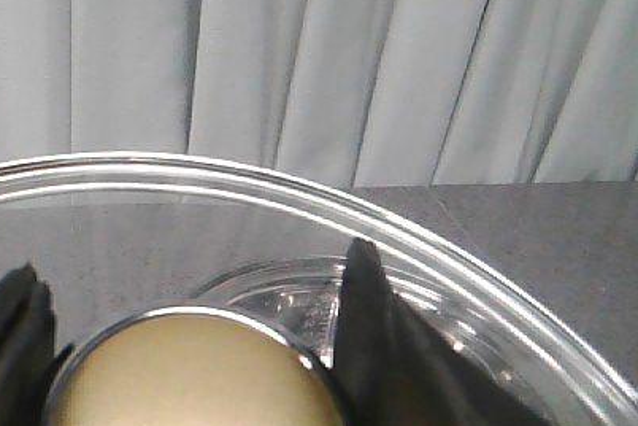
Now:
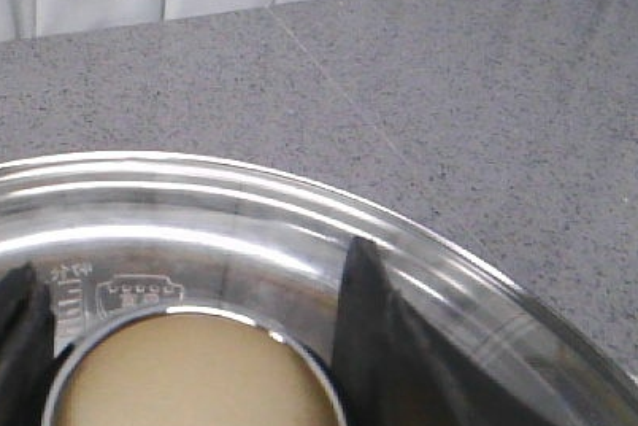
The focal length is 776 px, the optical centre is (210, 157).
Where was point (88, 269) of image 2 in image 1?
hidden
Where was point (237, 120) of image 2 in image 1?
hidden
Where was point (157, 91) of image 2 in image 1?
hidden
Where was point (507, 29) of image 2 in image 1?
[608, 221]
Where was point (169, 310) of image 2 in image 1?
moved
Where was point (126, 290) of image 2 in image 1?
hidden
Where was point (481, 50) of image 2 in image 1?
[585, 233]
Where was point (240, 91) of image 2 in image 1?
hidden
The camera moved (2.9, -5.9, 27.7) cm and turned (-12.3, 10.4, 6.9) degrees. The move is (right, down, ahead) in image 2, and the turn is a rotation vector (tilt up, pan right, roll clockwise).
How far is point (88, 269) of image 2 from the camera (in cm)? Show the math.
Same point in image 1: hidden, so can't triangulate
Depth by eye ≈ 18.6 cm
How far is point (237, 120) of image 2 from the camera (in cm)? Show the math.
Same point in image 1: hidden, so can't triangulate
Depth by eye ≈ 49.2 cm
